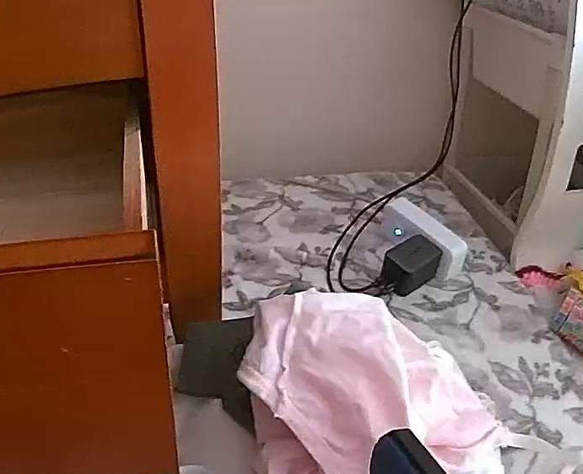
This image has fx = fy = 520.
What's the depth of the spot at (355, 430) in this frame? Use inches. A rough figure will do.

Estimated at 11 inches.

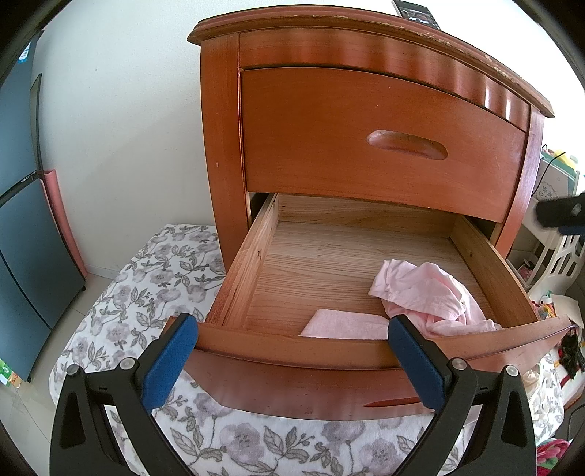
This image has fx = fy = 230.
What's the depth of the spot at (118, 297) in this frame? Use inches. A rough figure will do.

Estimated at 18 inches.

